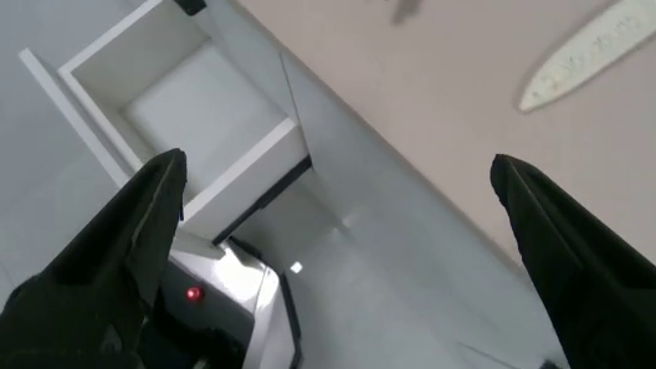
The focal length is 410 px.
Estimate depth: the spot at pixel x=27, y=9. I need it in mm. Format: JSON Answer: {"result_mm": 1252}
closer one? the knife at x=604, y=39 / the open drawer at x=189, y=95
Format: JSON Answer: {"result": "knife"}
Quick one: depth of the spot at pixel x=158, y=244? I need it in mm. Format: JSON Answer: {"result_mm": 100}
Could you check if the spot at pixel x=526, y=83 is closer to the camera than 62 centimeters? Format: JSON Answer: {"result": true}
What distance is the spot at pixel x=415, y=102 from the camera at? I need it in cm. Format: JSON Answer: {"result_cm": 25.9}
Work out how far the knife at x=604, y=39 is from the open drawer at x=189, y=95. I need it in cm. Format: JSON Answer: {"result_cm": 62.8}
